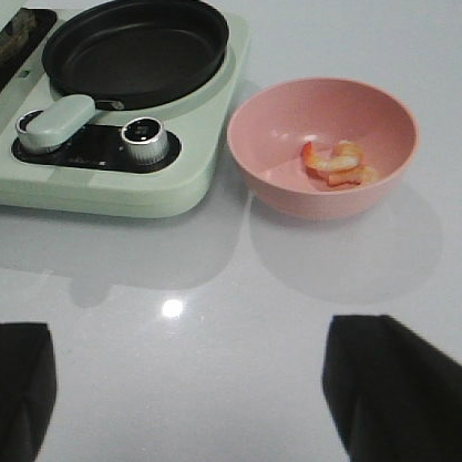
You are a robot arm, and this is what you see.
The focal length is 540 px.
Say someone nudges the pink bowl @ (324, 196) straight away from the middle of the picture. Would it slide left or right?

right

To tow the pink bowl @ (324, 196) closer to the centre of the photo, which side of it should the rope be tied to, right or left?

left

